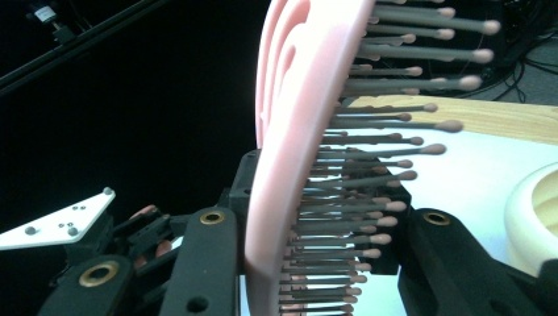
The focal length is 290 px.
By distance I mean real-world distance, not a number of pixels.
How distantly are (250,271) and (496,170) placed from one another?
35.1 centimetres

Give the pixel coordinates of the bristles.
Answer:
(369,163)

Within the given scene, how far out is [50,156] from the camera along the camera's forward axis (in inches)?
33.54

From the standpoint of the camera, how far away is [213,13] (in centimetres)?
102.4

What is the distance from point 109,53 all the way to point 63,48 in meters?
0.115

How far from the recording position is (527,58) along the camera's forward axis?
137.2 centimetres

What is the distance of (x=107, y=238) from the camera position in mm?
264

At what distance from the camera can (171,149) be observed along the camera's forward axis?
1.041 metres

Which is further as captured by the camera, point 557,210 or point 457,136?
point 457,136

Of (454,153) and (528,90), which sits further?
(528,90)

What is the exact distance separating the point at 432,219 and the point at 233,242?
0.051 meters

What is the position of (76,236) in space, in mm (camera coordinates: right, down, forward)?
(-161, 63, 227)

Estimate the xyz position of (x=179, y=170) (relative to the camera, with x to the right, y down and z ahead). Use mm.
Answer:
(-371, 48, 1074)

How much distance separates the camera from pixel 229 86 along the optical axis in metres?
1.121

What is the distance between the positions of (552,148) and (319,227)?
0.367m

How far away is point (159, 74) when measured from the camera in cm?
96.7

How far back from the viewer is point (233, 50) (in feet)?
3.602

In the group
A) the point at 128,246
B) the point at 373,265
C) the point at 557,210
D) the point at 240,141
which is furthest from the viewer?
the point at 240,141
